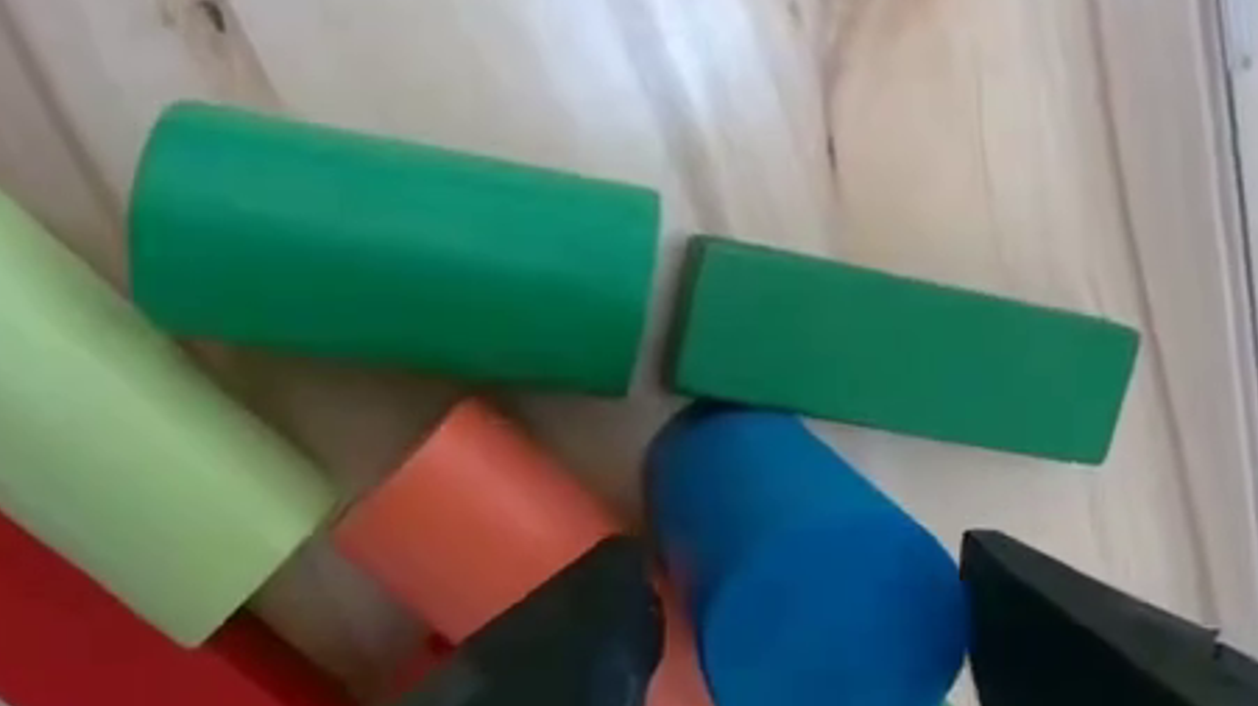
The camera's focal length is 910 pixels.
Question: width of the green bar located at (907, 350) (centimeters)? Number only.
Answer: 2.4

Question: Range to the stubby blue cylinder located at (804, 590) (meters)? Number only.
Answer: 0.093

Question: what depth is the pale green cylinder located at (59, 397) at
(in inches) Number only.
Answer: 4.2

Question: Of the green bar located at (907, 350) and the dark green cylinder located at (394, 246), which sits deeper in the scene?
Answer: green bar

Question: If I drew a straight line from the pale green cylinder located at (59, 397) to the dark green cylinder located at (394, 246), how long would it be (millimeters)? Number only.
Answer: 44

